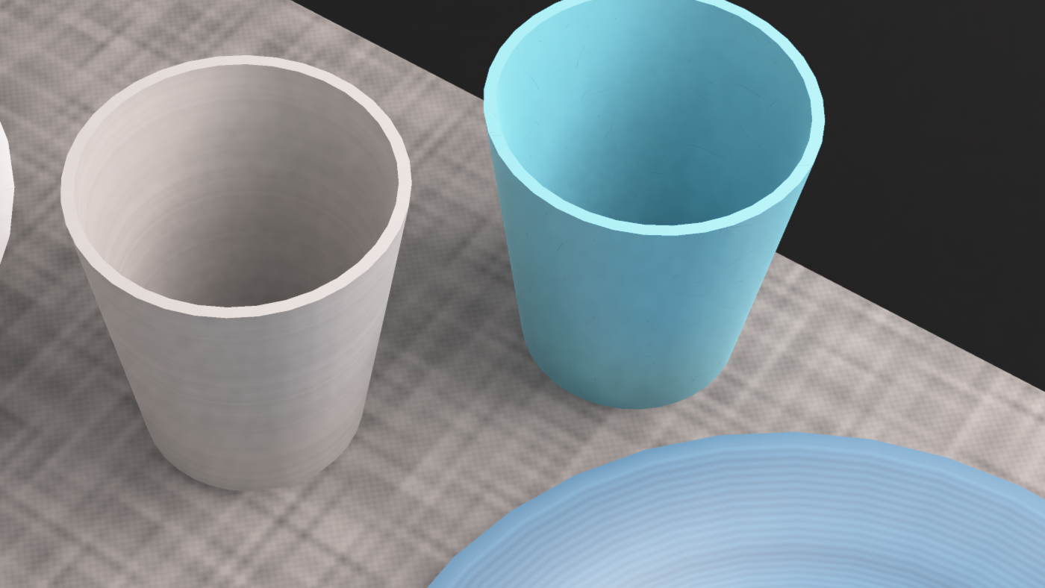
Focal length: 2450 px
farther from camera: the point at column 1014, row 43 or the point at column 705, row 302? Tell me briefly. The farther one is the point at column 1014, row 43.
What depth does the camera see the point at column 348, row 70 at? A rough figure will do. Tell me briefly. It's roughly 28 inches from the lens.
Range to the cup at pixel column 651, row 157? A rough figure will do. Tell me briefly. Roughly 25 inches.
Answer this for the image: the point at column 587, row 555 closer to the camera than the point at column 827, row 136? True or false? true
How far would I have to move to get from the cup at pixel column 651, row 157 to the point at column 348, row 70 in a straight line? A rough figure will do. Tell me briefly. Approximately 4 inches.
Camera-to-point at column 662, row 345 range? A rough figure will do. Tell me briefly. 24 inches, roughly.
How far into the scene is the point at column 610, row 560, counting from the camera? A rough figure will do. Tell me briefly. Around 23 inches.
